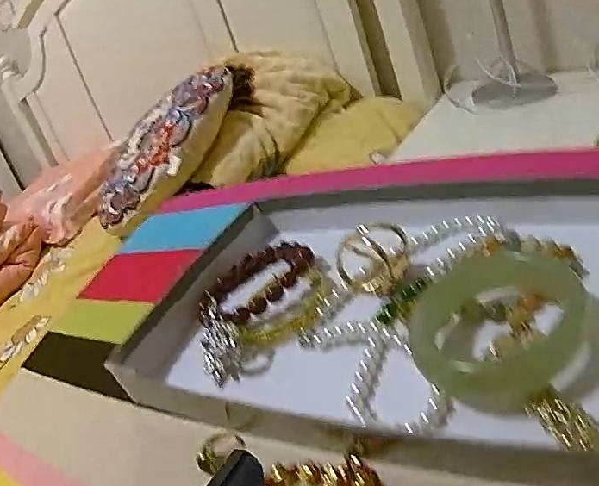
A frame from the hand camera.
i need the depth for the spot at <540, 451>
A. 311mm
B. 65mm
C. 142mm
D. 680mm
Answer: C. 142mm
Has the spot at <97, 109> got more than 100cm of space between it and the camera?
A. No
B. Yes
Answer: B. Yes
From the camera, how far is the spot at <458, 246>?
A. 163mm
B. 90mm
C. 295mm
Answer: C. 295mm
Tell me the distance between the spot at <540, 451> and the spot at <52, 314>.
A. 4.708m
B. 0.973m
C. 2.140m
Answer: B. 0.973m
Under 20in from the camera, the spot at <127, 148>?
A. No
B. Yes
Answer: A. No
